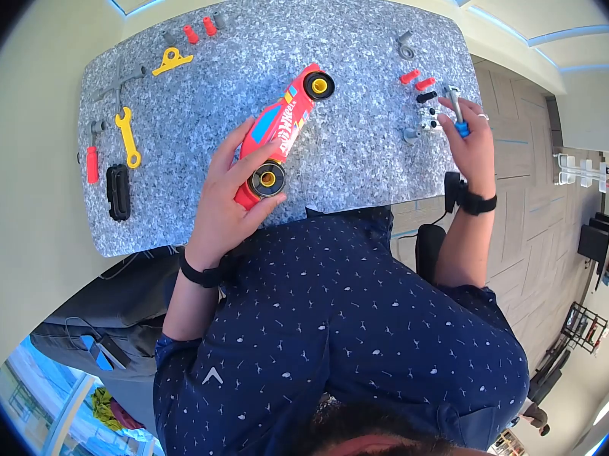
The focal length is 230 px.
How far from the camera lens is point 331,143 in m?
0.402

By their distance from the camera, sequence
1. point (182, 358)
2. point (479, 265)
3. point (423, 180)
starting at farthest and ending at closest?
point (423, 180) > point (479, 265) > point (182, 358)

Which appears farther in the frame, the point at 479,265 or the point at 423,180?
the point at 423,180

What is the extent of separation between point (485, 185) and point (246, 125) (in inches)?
14.06

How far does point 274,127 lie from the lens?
0.909ft

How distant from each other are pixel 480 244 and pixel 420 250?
162 mm

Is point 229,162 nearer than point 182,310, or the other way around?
point 229,162

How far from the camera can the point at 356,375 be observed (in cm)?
16.5

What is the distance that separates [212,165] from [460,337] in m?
0.348

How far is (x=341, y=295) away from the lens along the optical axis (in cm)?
24.0

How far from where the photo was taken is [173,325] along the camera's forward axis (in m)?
0.328

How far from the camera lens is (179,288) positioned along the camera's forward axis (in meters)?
0.327

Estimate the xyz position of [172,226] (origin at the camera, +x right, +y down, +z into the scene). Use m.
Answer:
(-0.253, -0.002, 0.399)

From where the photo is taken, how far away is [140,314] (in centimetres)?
55.8

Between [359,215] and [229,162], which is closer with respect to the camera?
[229,162]

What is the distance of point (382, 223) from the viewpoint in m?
0.536

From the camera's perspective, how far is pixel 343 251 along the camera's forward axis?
31.1cm

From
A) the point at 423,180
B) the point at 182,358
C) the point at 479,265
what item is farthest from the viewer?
the point at 423,180

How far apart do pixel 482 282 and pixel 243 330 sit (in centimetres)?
40.8

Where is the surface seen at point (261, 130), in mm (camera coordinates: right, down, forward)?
(-57, -126, 281)

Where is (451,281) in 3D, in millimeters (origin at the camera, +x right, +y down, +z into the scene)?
(270, 99, 362)

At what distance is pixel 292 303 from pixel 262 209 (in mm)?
127

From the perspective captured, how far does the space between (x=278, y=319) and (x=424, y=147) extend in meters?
0.431
